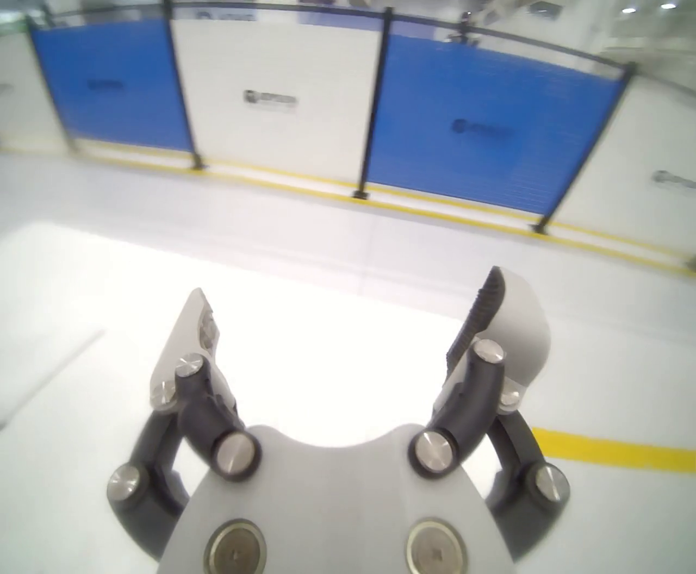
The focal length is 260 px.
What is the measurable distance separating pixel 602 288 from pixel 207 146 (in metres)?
3.10

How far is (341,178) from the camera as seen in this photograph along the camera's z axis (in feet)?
7.00

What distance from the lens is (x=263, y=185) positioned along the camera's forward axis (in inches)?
82.70

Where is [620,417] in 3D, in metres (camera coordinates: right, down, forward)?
(1.134, 0.565, 0.959)

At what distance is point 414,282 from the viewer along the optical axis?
143.9cm

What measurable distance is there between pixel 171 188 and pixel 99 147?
1.26m

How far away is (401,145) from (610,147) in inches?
54.94

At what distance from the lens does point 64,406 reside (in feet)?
0.96

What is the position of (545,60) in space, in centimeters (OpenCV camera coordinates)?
(120.7, -129.2, 141.0)

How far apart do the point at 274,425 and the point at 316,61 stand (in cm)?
208.6

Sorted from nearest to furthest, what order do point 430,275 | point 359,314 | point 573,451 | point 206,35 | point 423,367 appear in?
point 423,367, point 359,314, point 573,451, point 430,275, point 206,35

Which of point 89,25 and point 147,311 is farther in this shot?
point 89,25

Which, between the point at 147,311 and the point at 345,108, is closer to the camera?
the point at 147,311

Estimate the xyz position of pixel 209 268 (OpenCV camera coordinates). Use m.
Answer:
(-0.254, -0.018, 0.495)

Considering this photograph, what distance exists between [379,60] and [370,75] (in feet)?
0.32

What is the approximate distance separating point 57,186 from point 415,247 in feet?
9.40

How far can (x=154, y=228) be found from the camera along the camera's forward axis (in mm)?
1642

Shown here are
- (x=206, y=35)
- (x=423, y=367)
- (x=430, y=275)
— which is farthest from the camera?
(x=206, y=35)

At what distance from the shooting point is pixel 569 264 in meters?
1.67

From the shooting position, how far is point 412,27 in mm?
1457

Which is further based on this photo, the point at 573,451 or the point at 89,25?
the point at 89,25

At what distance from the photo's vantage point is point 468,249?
1700 millimetres

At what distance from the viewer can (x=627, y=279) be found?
5.270 ft
